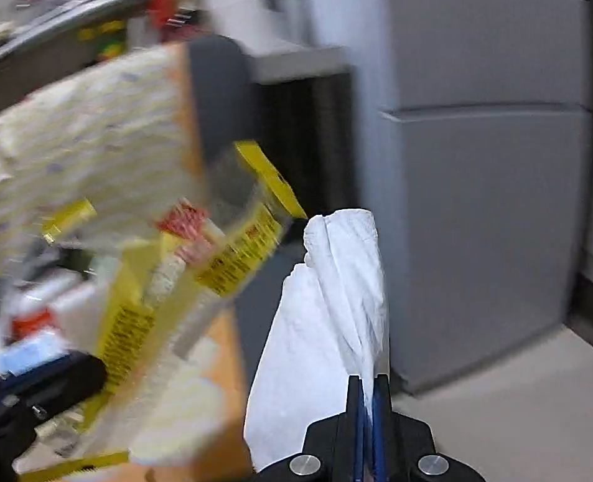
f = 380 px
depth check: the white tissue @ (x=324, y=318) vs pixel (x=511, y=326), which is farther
pixel (x=511, y=326)
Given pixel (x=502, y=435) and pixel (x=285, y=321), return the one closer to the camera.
pixel (x=285, y=321)
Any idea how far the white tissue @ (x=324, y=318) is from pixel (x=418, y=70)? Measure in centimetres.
50.6
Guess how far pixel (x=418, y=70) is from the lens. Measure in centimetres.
52.7
